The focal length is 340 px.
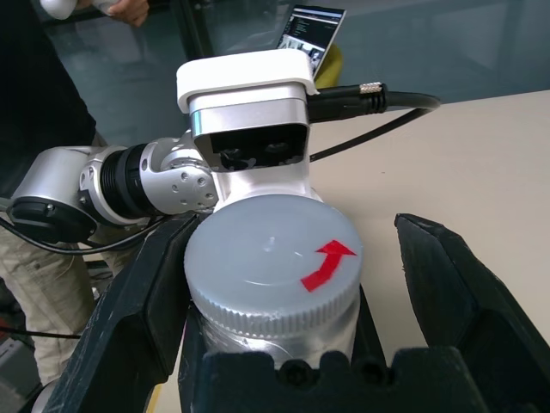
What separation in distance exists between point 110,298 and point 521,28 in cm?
133.7

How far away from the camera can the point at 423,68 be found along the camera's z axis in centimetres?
105.8

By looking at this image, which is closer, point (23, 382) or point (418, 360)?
point (418, 360)

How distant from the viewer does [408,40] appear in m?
1.010

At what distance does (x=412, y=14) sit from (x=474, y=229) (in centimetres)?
84.4

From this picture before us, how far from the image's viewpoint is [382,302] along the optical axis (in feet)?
1.066

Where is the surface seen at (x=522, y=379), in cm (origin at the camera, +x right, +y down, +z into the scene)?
(5.1, 3.4, 6.7)

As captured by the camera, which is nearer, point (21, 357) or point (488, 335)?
point (488, 335)

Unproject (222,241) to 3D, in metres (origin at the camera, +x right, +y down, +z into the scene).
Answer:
(-0.015, 0.011, 0.108)

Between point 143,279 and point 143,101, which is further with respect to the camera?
point 143,101

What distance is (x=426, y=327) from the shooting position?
3.89 inches

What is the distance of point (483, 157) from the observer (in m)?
0.507

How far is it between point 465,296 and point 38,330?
925 millimetres

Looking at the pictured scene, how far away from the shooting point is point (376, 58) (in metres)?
1.043

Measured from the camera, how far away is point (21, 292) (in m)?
0.712

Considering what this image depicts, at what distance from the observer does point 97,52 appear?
3.726 ft

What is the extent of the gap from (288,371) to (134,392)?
38 millimetres

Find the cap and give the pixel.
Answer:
[272, 253]
